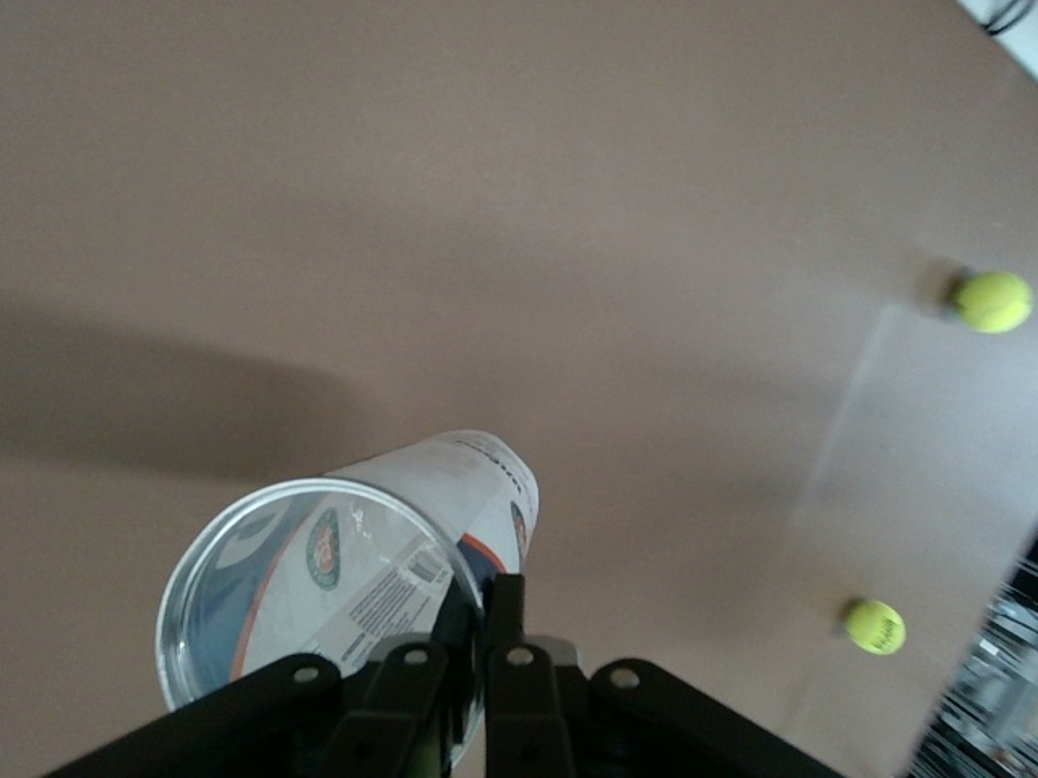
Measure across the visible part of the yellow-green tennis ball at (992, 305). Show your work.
Actual size ≈ 7.0 cm
Opposite edges: (992, 273), (992, 333)
Size in the image = 333 - 273 = 60 px
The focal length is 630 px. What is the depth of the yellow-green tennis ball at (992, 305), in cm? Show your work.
Distance from the camera = focal length · actual size / size in the image = 630 · 7.0 / 60 = 73.5 cm
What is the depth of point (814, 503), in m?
0.74
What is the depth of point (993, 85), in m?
0.62
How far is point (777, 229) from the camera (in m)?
0.55
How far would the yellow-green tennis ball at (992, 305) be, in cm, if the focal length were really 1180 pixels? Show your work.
Distance from the camera = focal length · actual size / size in the image = 1180 · 7.0 / 60 = 137.7 cm
